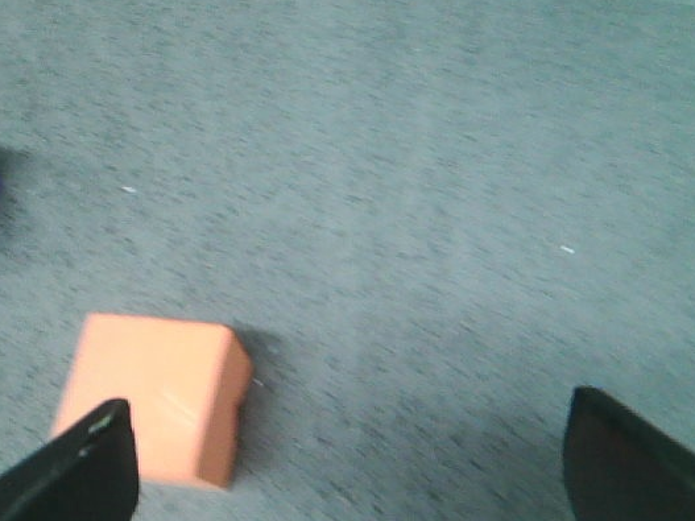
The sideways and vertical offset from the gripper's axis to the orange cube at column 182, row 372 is 7.1 centimeters to the left and 6.1 centimeters down.
